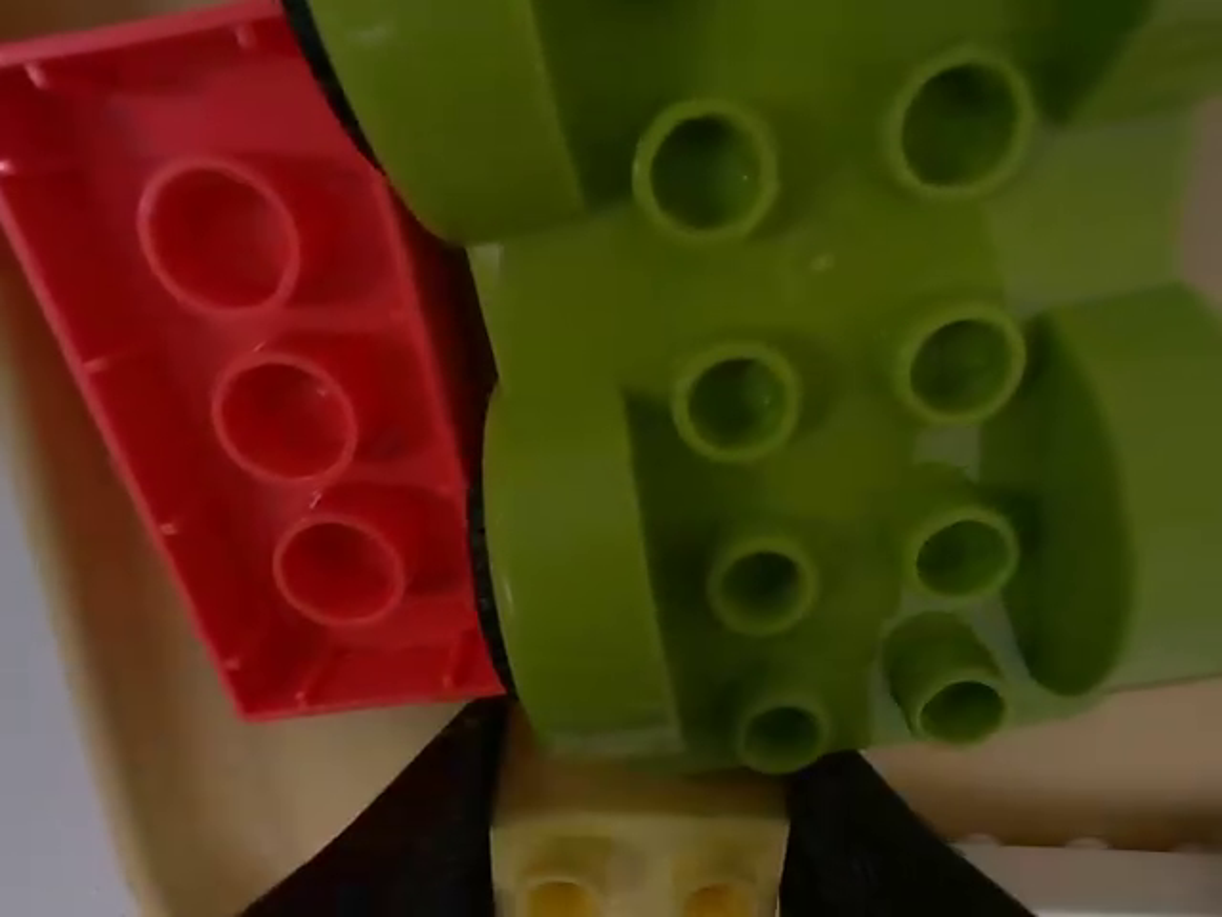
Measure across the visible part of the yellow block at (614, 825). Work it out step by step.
True span: about 2.8 cm
Endpoints: (495, 813), (784, 842)
Apparent span = sqrt((784 - 495)^2 + (842 - 813)^2) = 290 px
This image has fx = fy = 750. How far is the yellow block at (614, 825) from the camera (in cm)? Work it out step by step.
Distance = focal length * true span / apparent span = 750 * 2.8 / 290 = 7.2 cm
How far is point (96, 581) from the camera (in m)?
0.08
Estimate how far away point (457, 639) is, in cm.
7.9
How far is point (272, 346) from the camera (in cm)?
6.4
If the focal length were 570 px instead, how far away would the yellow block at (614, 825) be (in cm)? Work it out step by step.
Distance = focal length * true span / apparent span = 570 * 2.8 / 290 = 5.5 cm
